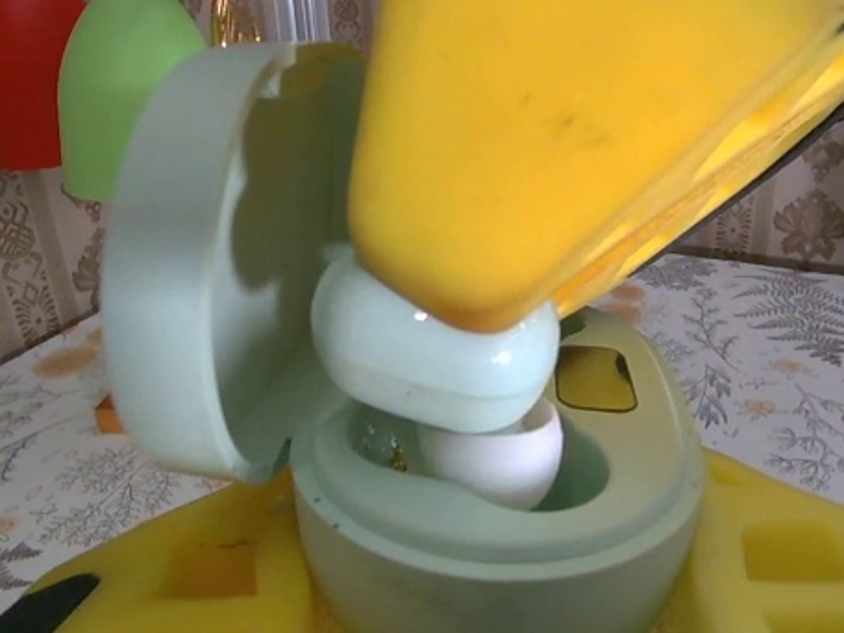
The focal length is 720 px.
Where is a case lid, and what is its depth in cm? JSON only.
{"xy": [182, 321], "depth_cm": 5.1}
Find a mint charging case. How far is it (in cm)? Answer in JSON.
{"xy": [441, 576], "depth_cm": 5.3}
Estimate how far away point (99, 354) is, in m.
0.527
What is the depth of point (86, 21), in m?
0.342
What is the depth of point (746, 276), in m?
0.630
